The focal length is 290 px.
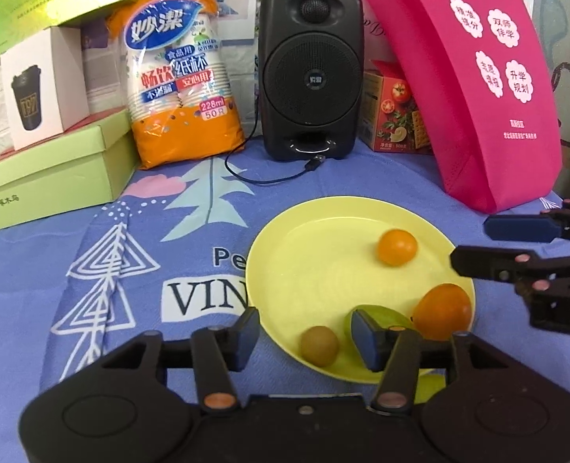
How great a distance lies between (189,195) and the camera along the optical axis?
1.030 ft

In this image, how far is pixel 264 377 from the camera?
0.164 meters

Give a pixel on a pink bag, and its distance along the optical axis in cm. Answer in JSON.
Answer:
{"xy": [479, 94], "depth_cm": 26.8}

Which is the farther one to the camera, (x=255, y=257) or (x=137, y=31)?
(x=137, y=31)

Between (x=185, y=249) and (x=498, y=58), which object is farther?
(x=498, y=58)

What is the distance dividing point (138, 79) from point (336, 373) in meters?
0.372

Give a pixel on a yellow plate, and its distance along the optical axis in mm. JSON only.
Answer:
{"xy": [317, 236], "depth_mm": 263}

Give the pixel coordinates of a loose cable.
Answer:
(315, 162)

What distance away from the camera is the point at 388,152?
0.395m

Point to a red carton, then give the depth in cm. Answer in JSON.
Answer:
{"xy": [396, 113], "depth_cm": 35.9}

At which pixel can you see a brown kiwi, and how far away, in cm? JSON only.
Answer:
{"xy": [319, 345], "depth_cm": 16.6}

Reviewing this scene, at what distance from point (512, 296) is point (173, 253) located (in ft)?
1.023

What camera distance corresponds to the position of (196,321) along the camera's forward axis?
188 mm

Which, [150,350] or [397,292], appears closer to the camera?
[150,350]

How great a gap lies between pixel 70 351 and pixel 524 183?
536mm

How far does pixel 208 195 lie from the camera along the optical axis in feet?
1.024

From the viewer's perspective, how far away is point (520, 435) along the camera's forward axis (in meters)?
0.033

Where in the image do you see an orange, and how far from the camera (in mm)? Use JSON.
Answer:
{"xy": [443, 311], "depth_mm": 164}

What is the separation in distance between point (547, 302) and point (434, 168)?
32.1 cm

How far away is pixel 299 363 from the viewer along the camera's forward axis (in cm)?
17.2

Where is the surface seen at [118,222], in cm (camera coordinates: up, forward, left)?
(1.1, 27.4, 17.6)

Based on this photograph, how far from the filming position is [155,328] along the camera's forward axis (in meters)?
0.183

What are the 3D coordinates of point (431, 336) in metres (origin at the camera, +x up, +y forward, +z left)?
(-0.069, 0.166, -0.095)
